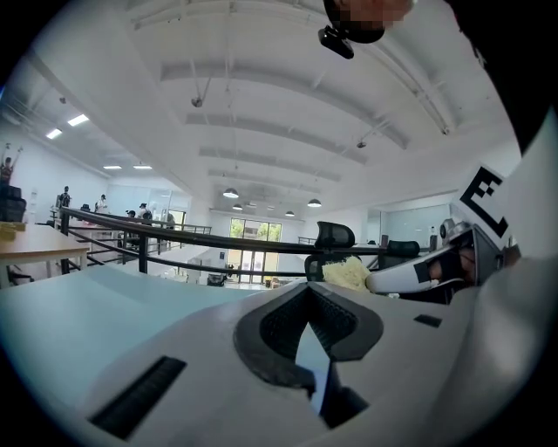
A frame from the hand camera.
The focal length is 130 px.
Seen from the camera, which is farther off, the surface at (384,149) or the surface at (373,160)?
Looks like the surface at (373,160).
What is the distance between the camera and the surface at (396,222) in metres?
Maybe 3.66 m.
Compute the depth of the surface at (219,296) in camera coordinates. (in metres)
Maybe 0.55 m.
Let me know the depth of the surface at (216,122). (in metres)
Close to 2.75 m.
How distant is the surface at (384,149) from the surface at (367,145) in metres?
Estimated: 0.56 m.
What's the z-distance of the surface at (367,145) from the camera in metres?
Its depth is about 2.94 m.
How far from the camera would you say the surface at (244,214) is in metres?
Estimated at 6.50 m.
